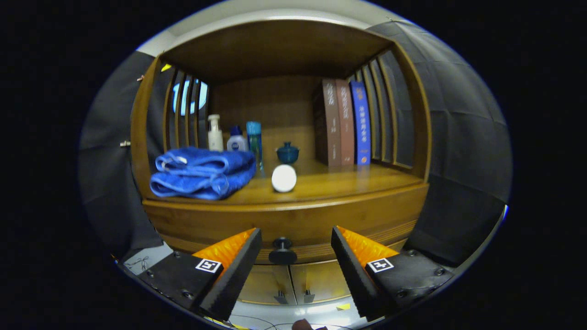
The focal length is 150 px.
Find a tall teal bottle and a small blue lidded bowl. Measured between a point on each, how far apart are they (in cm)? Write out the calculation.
Tall teal bottle: pixel (254, 140), depth ≈ 37.2 cm
Small blue lidded bowl: pixel (287, 153), depth ≈ 40.6 cm
Difference across the image ≈ 9.2 cm
Depth difference = 40.6 - 37.2 = 3.4 cm
Total distance = √(difference across the image² + depth difference²) = √(9.2² + 3.4²) = 9.8 cm
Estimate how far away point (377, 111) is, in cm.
33.1
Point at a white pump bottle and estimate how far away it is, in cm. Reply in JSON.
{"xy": [215, 133], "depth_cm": 36.2}
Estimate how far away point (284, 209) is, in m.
0.16
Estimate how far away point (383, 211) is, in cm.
17.7
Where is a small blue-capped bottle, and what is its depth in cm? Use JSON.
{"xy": [236, 140], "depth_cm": 38.7}
